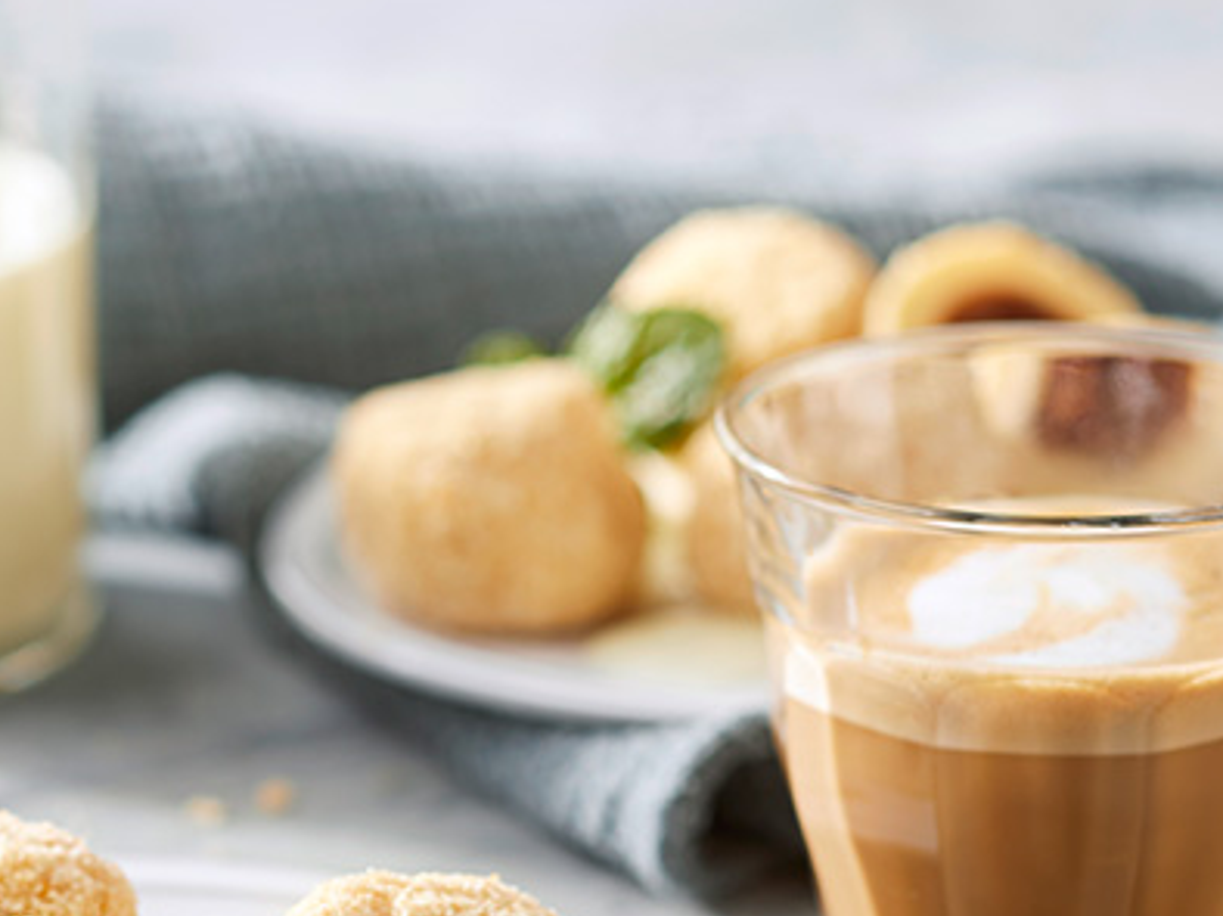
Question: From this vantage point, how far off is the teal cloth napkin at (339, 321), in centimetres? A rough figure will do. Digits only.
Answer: 97

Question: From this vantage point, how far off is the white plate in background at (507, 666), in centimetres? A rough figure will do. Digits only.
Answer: 78

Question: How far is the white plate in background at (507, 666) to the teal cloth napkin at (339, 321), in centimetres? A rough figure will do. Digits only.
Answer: 20

